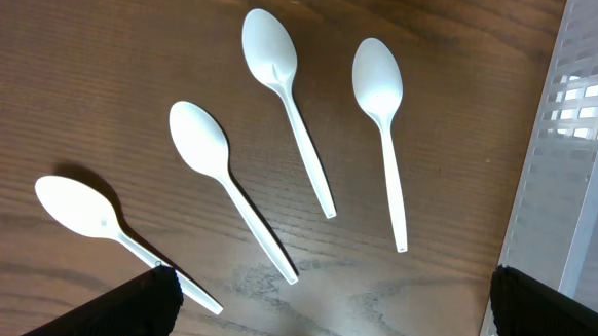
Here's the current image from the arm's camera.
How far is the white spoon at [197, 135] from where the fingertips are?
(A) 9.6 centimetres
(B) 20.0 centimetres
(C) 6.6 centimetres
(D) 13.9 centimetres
B
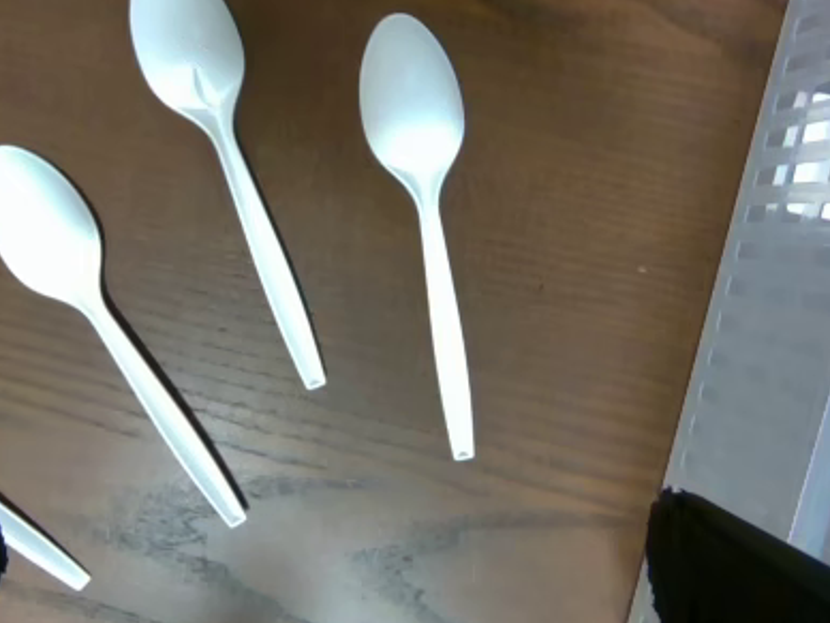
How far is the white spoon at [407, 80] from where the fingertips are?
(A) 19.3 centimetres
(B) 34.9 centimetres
A
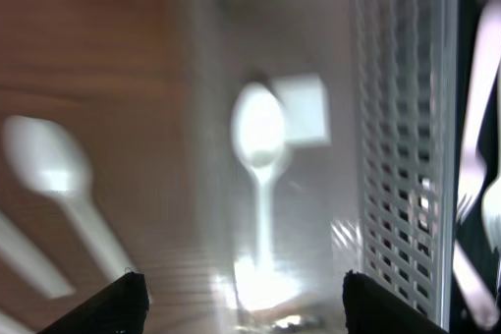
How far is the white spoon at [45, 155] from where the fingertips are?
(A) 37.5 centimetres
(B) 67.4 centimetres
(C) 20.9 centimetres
C
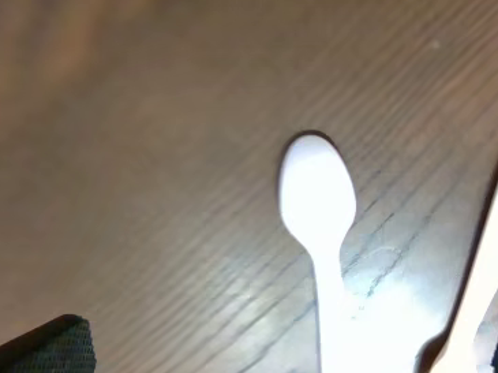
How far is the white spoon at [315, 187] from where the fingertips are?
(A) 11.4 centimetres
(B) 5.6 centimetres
A
